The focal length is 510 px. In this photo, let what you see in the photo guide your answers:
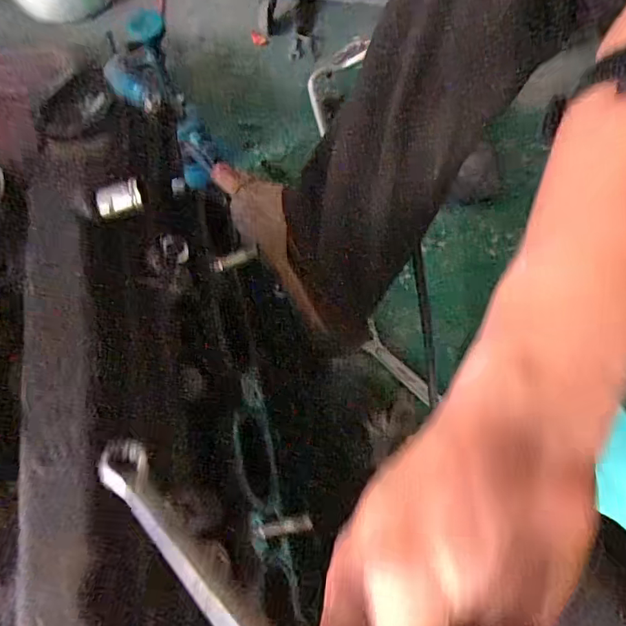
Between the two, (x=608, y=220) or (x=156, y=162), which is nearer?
(x=608, y=220)

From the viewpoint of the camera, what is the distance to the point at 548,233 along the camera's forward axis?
204 millimetres

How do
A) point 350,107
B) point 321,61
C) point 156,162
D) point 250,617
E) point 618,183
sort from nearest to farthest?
point 250,617
point 618,183
point 156,162
point 350,107
point 321,61

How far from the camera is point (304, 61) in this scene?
1200mm

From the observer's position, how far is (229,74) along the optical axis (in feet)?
3.859

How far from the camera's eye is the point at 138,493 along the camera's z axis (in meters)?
0.180

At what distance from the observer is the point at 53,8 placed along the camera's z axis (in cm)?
112.4

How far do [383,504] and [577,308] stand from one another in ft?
0.347

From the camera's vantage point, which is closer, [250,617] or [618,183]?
[250,617]

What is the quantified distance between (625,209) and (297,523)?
22.0 centimetres

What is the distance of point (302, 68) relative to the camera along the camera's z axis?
120.2cm

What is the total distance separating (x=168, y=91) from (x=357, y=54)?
516 millimetres

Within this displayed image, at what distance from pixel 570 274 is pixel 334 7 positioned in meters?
1.186

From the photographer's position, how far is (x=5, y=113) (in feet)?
3.953

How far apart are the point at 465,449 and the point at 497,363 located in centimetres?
3.4

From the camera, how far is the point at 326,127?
1.129m

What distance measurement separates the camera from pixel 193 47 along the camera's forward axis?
1.124 m

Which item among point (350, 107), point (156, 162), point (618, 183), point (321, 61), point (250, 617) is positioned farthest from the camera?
point (321, 61)

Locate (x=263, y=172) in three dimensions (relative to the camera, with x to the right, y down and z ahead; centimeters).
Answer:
(-10.2, -29.0, 104.4)

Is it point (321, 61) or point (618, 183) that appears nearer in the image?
point (618, 183)

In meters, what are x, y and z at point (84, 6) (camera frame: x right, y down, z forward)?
(-0.515, -0.690, 1.143)

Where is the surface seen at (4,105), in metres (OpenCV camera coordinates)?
(-0.727, -0.488, 1.195)

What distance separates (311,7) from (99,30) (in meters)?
0.504
